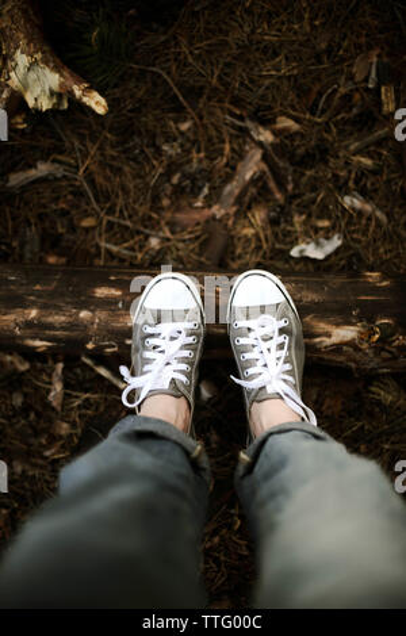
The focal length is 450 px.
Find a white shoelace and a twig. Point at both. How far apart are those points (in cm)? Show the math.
White shoelace: pixel (271, 363), depth ≈ 60.8 cm
Twig: pixel (103, 372), depth ≈ 65.0 cm
Gap in the image plane ≈ 23.8 cm
Depth gap = 65.0 − 60.8 = 4.2 cm
Distance = √(gap in the image plane² + depth gap²) = √(23.8² + 4.2²) = 24.2 cm
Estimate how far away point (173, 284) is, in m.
0.616
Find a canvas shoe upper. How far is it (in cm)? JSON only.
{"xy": [267, 341], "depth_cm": 62.4}
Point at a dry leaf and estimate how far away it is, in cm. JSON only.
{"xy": [35, 173], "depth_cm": 68.9}
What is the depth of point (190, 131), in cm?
69.2
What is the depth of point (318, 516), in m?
0.385
